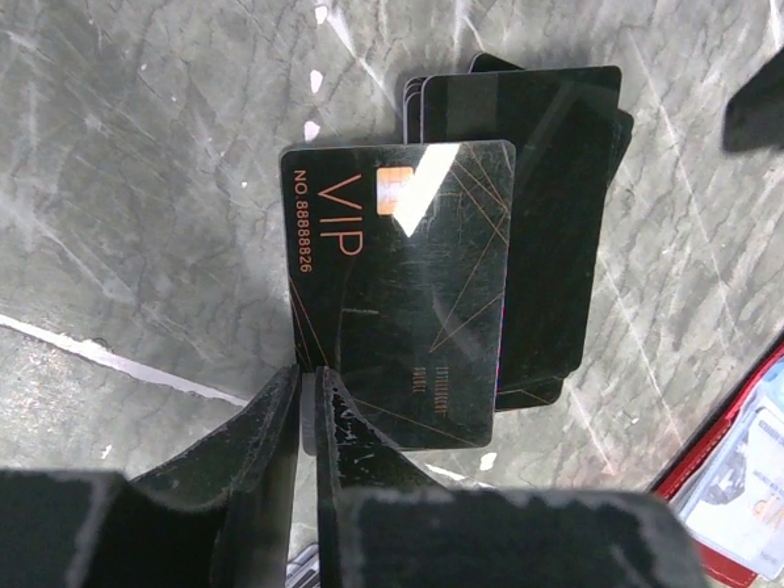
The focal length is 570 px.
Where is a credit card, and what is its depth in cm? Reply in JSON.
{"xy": [395, 208], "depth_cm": 13.4}
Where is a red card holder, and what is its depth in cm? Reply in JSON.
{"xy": [732, 572], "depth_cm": 25.5}
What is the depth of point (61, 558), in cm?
3.1
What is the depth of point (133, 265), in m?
0.129
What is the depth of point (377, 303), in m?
0.143
